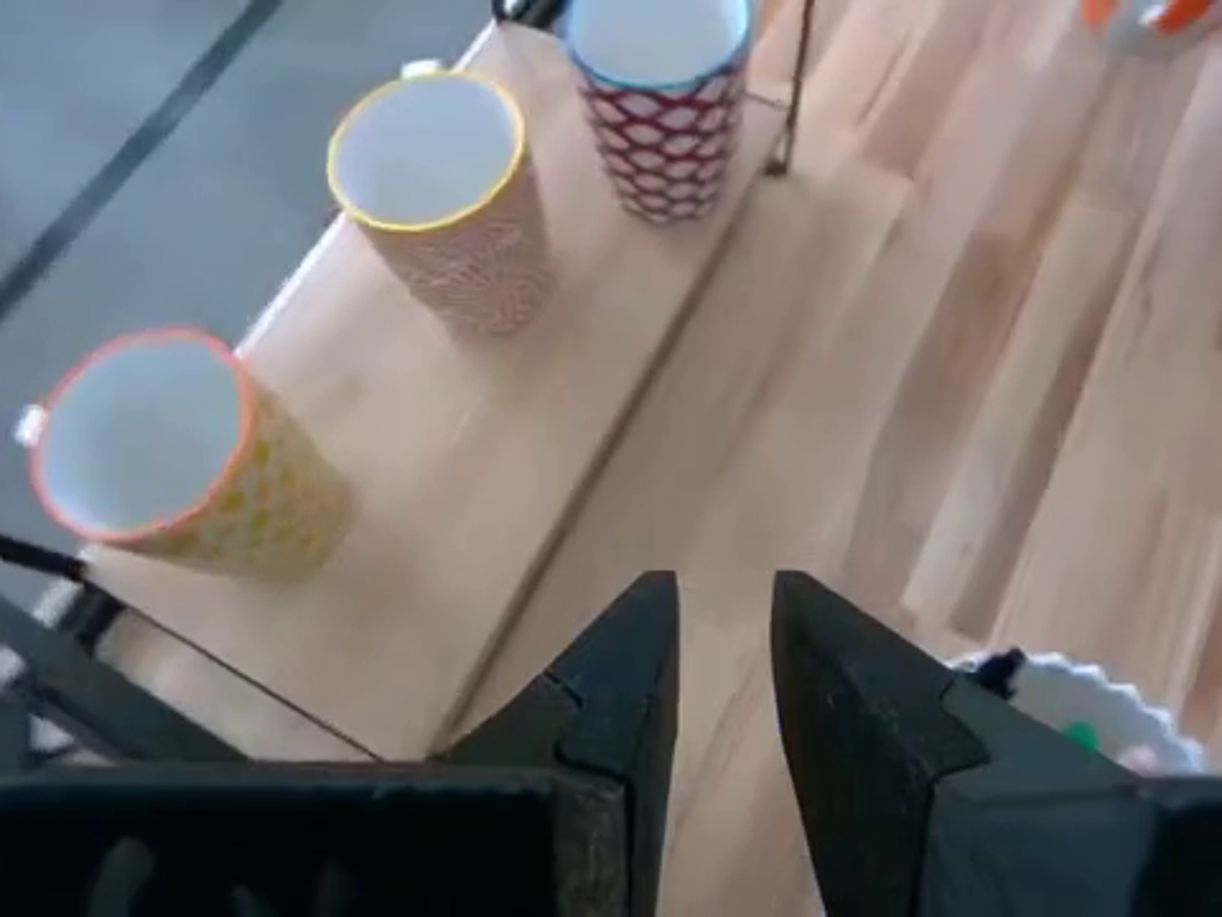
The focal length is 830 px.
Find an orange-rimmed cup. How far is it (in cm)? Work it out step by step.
Pixel: (182, 472)
Opposite edges: (171, 561), (225, 344)
Span in the image = √((225 − 171)² + (561 − 344)²) = 224 px
Actual span ≈ 8.3 cm
Distance from the camera = focal length × actual span ÷ span in the image = 830 × 8.3 ÷ 224 = 30.8 cm
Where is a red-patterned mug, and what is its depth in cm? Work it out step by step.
Pixel: (658, 49)
Opposite edges: (586, 110), (742, 110)
Span in the image = 742 − 586 = 156 px
Actual span ≈ 7.1 cm
Distance from the camera = focal length × actual span ÷ span in the image = 830 × 7.1 ÷ 156 = 37.8 cm
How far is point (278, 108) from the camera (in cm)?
176.1
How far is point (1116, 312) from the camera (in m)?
0.455
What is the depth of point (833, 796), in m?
0.081
